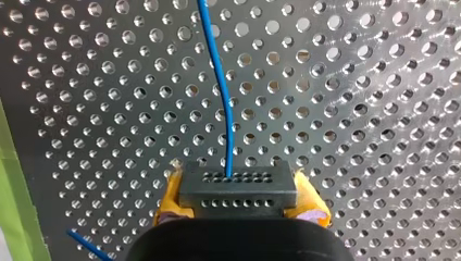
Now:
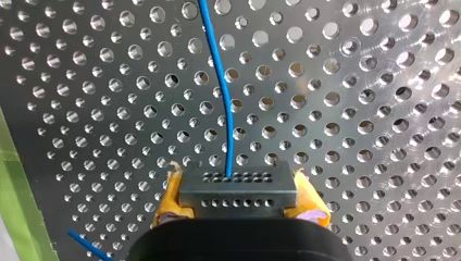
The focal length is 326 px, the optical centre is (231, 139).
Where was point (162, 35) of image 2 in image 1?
[159, 52]
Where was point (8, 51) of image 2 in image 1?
[14, 59]
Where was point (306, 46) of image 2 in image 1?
[282, 67]
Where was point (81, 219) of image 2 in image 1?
[73, 214]
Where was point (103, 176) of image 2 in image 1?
[98, 175]
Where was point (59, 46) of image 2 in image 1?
[64, 57]
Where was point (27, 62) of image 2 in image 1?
[33, 70]
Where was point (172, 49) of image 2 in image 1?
[167, 64]
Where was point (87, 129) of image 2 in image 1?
[85, 132]
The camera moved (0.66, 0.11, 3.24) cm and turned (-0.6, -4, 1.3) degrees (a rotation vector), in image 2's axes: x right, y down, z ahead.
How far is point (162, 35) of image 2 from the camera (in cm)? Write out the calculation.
In image 1: (159, 52)
Lens distortion: small
Without the rotation = (159, 52) rotated by (0.6, 4, -1.3) degrees = (180, 51)
Parallax in x = 180 − 162 = 18 px
Pixels from centre = 180 − 231 = -51 px
Depth = (focal length × move right − pixels from centre × move ahead) ÷ parallax = (326 × 0.66 − (-51) × 3.24) ÷ 18 = (215.16 − (-165.24)) ÷ 18 = 380.4 ÷ 18 = 21.1 cm
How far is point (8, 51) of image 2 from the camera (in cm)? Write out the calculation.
In image 1: (14, 59)
Lens distortion: small
Without the rotation = (14, 59) rotated by (0.6, 4, -1.3) degrees = (43, 63)
Parallax in x = 43 − 8 = 35 px
Pixels from centre = 43 − 231 = -188 px
Depth = (focal length × move right − pixels from centre × move ahead) ÷ parallax = (326 × 0.66 − (-188) × 3.24) ÷ 35 = (215.16 − (-609.12)) ÷ 35 = 824.28 ÷ 35 = 23.6 cm
